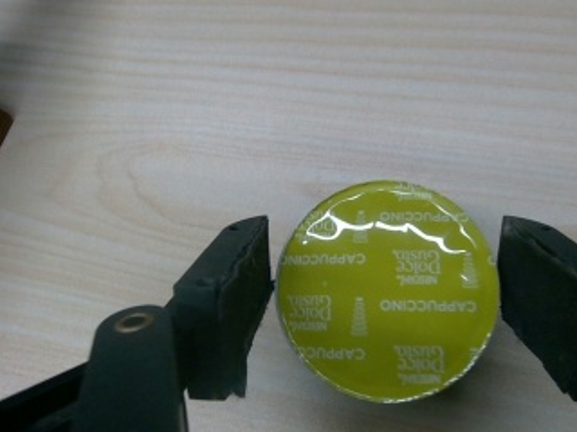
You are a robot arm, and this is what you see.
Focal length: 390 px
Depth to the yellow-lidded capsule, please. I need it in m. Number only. 0.076
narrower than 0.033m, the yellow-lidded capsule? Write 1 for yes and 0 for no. 0
